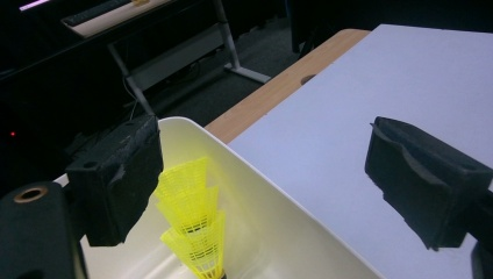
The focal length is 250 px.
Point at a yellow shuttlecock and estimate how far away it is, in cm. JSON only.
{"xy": [198, 245], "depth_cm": 23.6}
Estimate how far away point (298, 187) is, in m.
0.33
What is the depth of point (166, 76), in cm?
173.4
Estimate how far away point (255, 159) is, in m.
0.39
